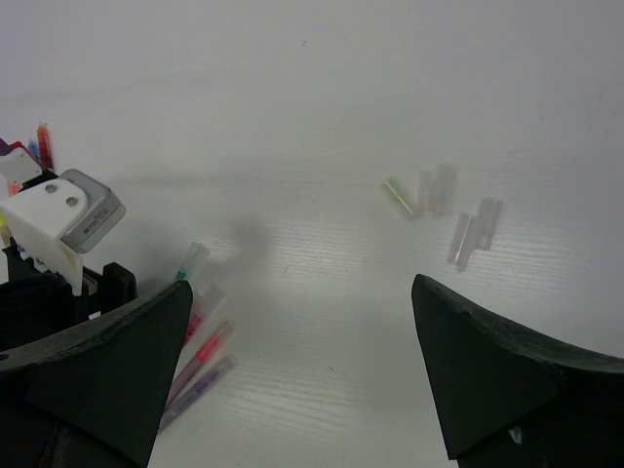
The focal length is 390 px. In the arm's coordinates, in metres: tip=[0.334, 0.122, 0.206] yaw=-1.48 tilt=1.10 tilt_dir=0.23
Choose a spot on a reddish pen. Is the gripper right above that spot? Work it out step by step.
Reddish pen: at (221, 333)
Where the gripper would land: (369, 302)
Gap right in the image ≈ -0.135 m
Gap up in the image ≈ -0.024 m
Image right, in the arm's axes = (cos(yaw), sin(yaw)) = (cos(-1.48), sin(-1.48)) = (0.091, -0.996)
Image up, in the arm's axes = (-sin(yaw), cos(yaw)) = (0.996, 0.091)
Move = gap right × image right + gap up × image up = -0.135 × (0.091, -0.996) + (-0.024) × (0.996, 0.091) = (-0.036, 0.132) m
Goal = tip + move = (0.334, 0.122) + (-0.036, 0.132) = (0.298, 0.254) m
Length of the move = √((-0.036)² + 0.132²) = 0.137 m
Lined up (within 0.02 m)? 0.137 ≥ 0.02, so no
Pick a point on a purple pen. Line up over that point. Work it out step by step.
Purple pen: at (224, 366)
Where the gripper would land: (369, 302)
Gap right in the image ≈ -0.131 m
Gap up in the image ≈ -0.052 m
Image right, in the arm's axes = (cos(yaw), sin(yaw)) = (cos(-1.48), sin(-1.48)) = (0.091, -0.996)
Image up, in the arm's axes = (-sin(yaw), cos(yaw)) = (0.996, 0.091)
Move = gap right × image right + gap up × image up = -0.131 × (0.091, -0.996) + (-0.052) × (0.996, 0.091) = (-0.064, 0.126) m
Goal = tip + move = (0.334, 0.122) + (-0.064, 0.126) = (0.270, 0.248) m
Length of the move = √((-0.064)² + 0.126²) = 0.141 m
Lined up already (within 0.02 m)? 0.141 ≥ 0.02, so no
